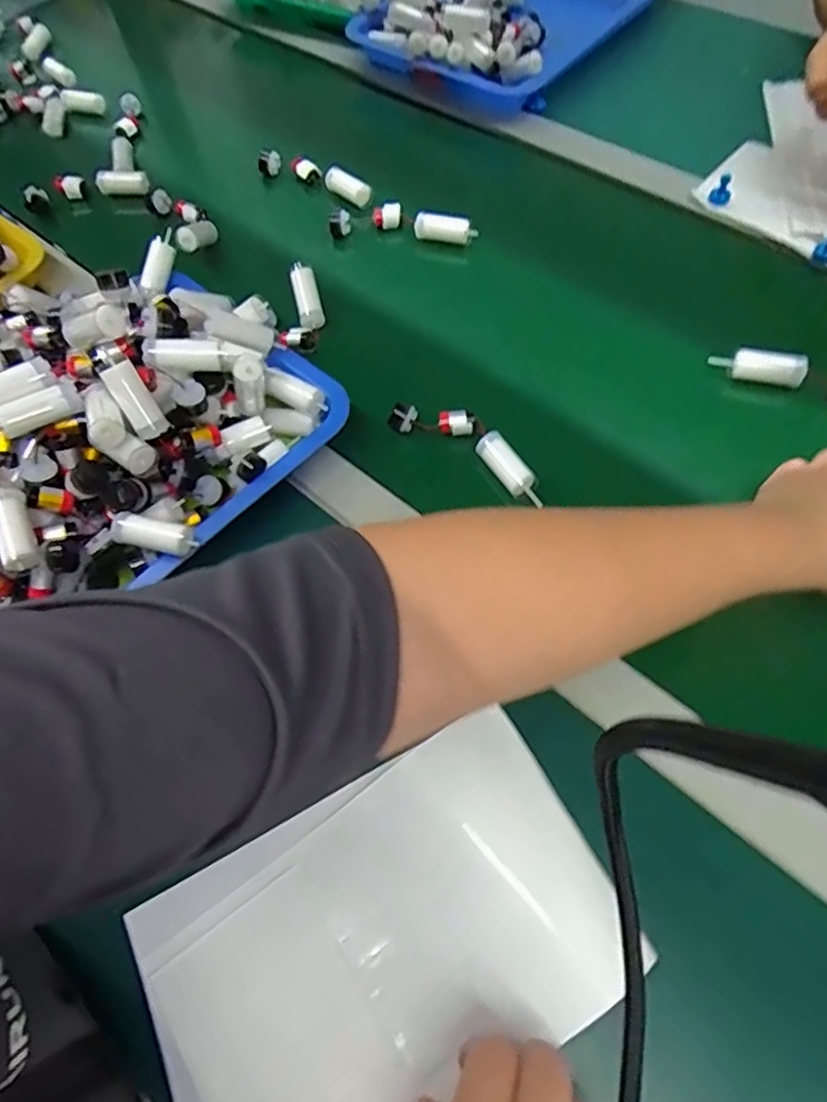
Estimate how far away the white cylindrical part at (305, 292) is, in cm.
54.8
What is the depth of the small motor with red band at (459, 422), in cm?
48.6
